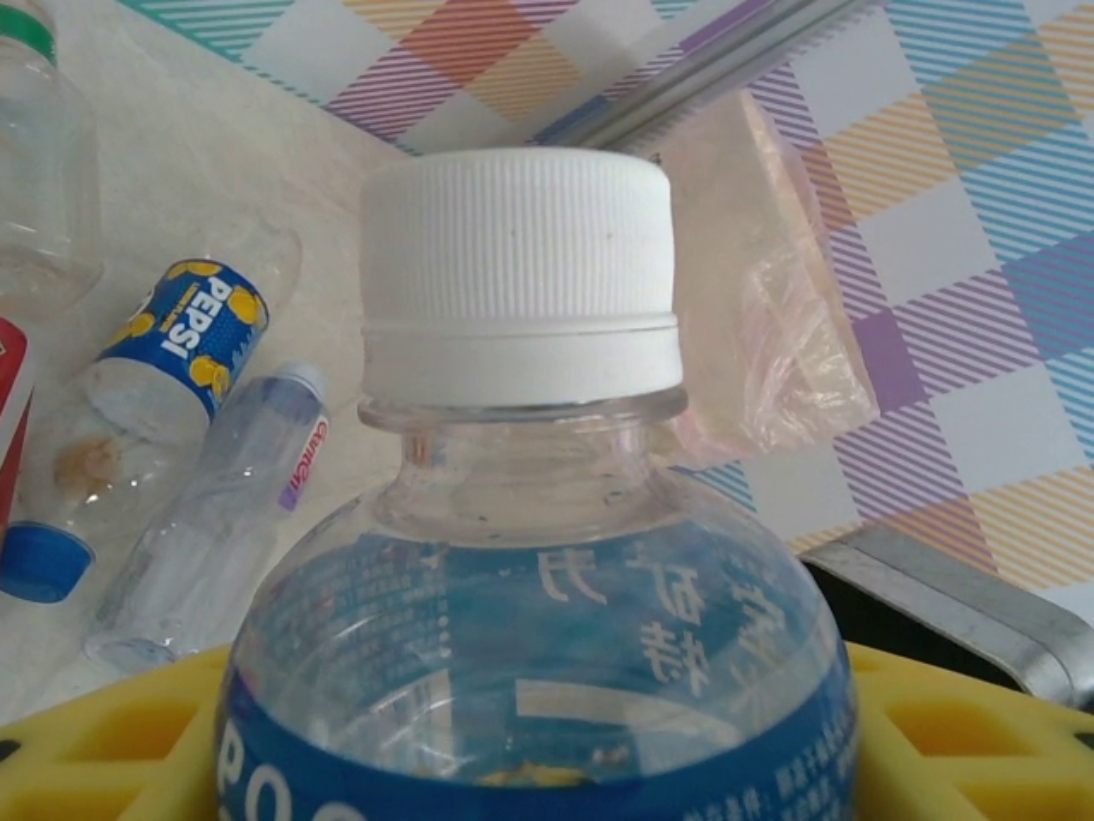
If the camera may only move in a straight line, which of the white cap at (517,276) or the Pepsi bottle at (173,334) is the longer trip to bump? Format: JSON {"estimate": "the Pepsi bottle"}
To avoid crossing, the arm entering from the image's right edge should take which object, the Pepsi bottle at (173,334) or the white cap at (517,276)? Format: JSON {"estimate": "the white cap"}
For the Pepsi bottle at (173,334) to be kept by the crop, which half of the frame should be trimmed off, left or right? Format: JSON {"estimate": "right"}
